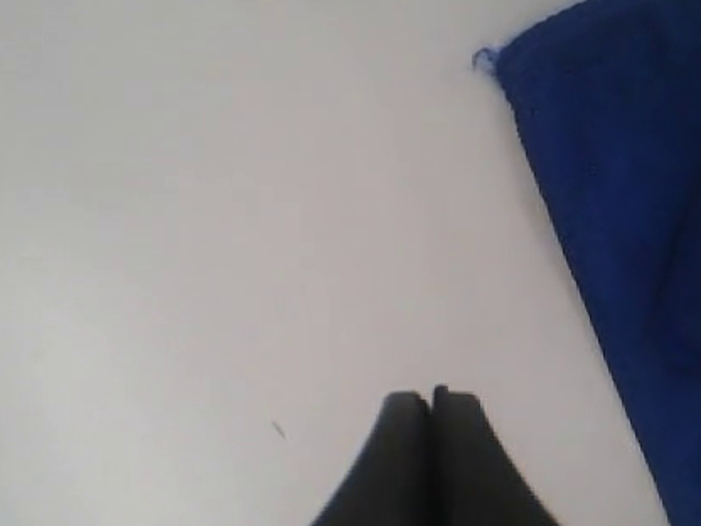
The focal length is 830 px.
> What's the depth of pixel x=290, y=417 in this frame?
11.1 inches
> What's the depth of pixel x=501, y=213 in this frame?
10.8 inches
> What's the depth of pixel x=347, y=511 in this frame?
3.4 inches
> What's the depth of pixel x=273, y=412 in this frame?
11.1 inches
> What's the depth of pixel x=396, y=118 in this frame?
10.8 inches
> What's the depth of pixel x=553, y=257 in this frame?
10.8 inches
